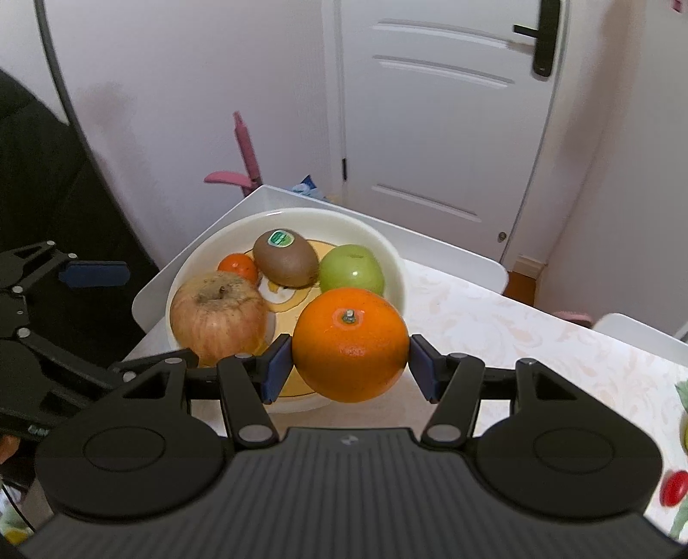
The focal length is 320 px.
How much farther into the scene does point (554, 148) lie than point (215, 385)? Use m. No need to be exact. 0.76 m
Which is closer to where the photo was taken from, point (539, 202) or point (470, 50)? point (470, 50)
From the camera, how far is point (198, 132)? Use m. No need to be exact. 0.72 m
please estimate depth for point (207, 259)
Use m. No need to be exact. 0.28 m
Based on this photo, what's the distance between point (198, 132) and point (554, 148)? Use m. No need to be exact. 1.08 m
